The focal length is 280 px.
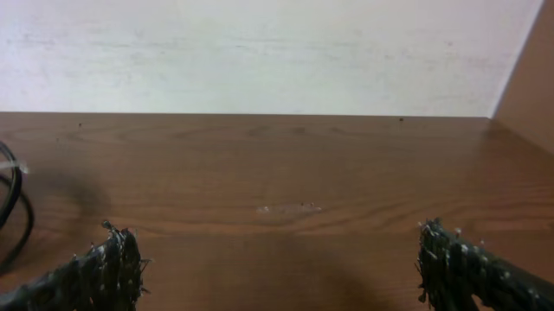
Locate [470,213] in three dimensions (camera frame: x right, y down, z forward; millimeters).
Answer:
(251, 77, 357)

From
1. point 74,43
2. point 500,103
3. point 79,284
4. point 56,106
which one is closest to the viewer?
point 79,284

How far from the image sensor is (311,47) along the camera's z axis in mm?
549

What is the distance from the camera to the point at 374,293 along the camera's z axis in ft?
0.858

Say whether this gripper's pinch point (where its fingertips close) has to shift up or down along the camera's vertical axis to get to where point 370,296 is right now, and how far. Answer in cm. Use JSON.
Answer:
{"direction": "down", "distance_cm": 9.8}

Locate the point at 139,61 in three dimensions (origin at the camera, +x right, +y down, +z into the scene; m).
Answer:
(-0.262, -0.180, 0.543)

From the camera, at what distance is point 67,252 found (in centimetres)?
29.1

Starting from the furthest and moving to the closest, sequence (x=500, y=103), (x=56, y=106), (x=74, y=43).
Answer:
(x=500, y=103) → (x=56, y=106) → (x=74, y=43)

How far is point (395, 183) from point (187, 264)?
0.301 meters

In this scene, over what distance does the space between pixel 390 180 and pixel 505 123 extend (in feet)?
1.295

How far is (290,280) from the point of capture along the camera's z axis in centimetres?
27.1

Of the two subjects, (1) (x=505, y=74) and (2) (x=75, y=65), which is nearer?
(2) (x=75, y=65)

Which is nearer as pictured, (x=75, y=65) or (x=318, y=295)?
(x=318, y=295)

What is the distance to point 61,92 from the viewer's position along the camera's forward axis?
22.18 inches

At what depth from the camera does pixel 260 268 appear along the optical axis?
0.282 m

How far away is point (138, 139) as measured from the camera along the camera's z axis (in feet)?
1.639

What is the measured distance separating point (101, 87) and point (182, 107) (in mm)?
161

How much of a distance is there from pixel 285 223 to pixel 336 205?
7.6 cm

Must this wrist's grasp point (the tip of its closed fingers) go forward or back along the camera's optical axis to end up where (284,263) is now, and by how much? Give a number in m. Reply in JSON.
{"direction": "forward", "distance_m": 0.192}

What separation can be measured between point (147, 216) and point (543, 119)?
0.710 m

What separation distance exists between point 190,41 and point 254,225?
383 mm

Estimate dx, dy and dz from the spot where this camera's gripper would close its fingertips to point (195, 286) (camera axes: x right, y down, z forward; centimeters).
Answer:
(-7.4, 9.0, 16.8)

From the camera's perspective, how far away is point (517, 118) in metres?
0.585

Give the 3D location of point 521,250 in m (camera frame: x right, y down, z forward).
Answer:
(0.274, 0.108, 0.308)

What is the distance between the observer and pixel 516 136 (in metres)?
0.554

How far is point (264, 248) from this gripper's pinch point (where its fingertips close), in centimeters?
21.9
